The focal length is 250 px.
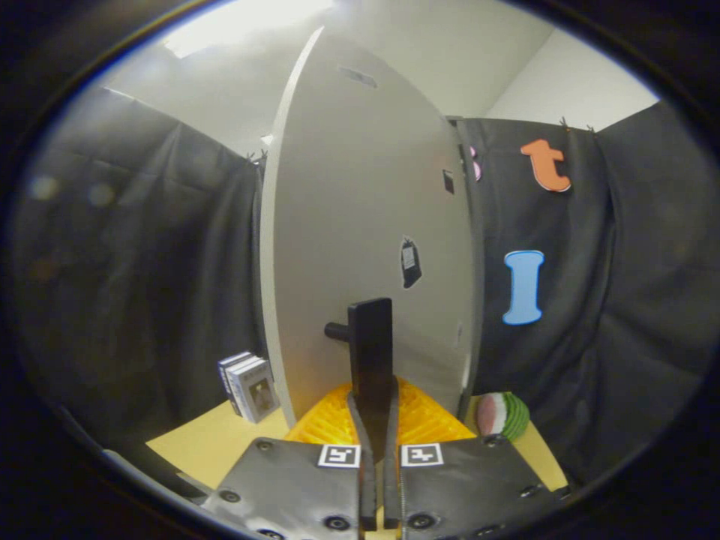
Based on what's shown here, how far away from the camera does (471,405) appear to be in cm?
69.8

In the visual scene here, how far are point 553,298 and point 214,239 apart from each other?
137.0cm

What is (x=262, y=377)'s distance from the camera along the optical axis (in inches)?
27.61

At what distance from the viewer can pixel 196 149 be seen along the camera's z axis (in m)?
0.745

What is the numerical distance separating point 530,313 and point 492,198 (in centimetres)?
49.9

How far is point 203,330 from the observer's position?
828mm

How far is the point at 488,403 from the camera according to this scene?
1.962 ft

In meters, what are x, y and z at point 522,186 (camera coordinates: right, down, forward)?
(0.585, -0.363, 0.710)

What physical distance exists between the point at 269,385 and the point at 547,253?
3.671 feet

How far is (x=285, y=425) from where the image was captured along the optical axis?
0.647 metres

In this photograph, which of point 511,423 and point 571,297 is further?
point 571,297

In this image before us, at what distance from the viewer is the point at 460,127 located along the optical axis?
385 millimetres

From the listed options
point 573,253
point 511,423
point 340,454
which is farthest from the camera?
point 573,253

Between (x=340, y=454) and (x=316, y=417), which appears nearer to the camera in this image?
(x=340, y=454)

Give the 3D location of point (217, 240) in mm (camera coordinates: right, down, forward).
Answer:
(-621, -152, 933)

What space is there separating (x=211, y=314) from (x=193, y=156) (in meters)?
0.769

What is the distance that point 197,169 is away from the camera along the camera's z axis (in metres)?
0.782
